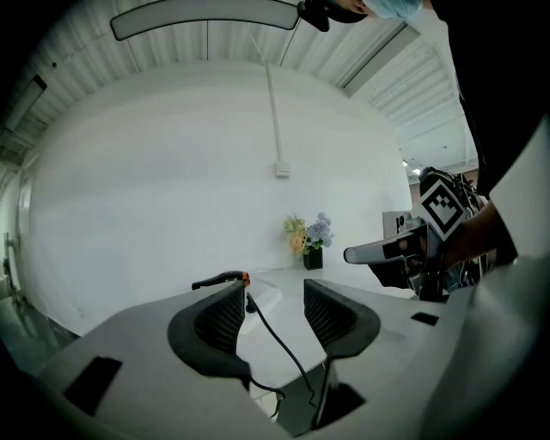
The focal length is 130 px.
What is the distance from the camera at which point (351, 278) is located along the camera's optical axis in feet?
1.730

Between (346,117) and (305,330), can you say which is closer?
(305,330)

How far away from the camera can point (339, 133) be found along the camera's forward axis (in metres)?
0.991

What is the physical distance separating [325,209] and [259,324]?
0.775m

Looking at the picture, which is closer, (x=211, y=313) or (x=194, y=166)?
(x=211, y=313)

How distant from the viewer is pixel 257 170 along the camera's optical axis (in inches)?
29.75

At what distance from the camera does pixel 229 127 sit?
725 mm

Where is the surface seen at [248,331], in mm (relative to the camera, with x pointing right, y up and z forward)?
(-72, -297, 275)

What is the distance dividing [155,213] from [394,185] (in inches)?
86.66

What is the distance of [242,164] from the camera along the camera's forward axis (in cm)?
73.3

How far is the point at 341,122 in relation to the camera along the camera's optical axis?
102.8cm

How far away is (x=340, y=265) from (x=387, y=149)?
1.670m

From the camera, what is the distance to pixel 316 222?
2.046 feet

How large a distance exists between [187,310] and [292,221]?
2.070ft

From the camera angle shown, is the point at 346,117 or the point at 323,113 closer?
the point at 323,113

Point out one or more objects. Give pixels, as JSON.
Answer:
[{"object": "dryer", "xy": [220, 280]}]

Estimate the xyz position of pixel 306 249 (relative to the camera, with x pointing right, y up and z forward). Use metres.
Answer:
(0.157, -0.159, 0.648)

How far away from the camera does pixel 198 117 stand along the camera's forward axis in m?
0.667
